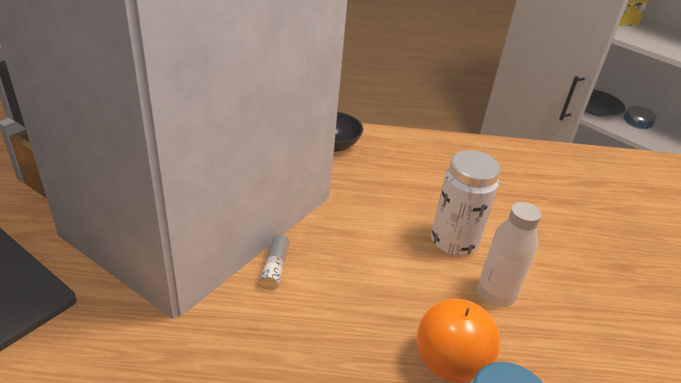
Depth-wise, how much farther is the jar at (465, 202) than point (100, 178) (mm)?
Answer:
About 110 millimeters.
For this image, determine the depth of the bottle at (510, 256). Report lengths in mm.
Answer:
About 601 millimeters.
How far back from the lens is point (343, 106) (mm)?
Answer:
About 2203 millimeters.
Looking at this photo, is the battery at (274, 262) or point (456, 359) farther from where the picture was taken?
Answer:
The battery at (274, 262).
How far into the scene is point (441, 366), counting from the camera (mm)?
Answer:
About 531 millimeters.
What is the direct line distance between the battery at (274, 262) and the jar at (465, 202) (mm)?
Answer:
About 226 millimeters.
